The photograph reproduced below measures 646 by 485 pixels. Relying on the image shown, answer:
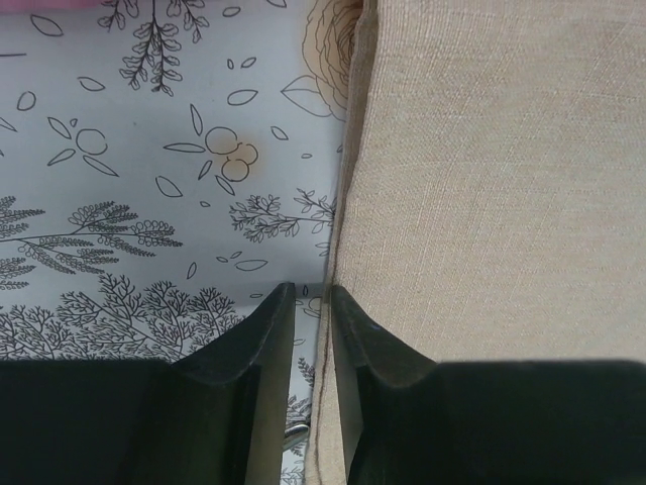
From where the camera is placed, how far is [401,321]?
0.167m

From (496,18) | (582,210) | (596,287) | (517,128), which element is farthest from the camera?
(596,287)

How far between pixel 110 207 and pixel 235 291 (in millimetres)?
51

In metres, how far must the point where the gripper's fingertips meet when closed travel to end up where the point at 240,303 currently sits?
0.027

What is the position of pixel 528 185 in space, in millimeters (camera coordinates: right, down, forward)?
(76, -22, 141)

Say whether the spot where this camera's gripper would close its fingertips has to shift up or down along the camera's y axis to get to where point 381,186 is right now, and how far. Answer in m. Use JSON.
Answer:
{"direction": "up", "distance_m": 0.038}

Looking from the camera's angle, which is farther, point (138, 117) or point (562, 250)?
point (562, 250)

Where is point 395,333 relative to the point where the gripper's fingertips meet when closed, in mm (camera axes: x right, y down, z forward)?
(36, 20, 20)

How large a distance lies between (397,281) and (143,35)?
11.6 cm

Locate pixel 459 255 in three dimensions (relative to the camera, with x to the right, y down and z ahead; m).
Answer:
(0.056, 0.003, 0.153)

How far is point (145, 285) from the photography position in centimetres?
14.0

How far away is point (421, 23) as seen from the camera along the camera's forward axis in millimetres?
107

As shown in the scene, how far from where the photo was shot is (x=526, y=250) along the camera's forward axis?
15.6 centimetres

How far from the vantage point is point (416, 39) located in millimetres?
109

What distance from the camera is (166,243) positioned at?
0.436 feet

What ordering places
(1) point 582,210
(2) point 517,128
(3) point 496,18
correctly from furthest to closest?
(1) point 582,210 → (2) point 517,128 → (3) point 496,18

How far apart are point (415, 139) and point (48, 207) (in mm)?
116

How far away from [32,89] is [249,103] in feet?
0.188

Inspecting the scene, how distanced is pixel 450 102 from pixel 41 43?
11.3 cm

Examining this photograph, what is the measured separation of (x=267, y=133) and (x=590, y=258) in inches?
5.59

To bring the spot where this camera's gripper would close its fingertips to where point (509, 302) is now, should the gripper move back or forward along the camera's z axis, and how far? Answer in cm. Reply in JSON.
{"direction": "forward", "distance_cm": 2.1}

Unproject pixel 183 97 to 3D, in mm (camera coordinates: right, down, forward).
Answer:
(-37, -42, 111)

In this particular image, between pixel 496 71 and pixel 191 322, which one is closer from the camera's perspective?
pixel 496 71

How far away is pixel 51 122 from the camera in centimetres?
10.9

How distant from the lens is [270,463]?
0.080 m

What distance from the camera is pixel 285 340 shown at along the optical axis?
11.1 cm

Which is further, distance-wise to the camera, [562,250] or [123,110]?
[562,250]
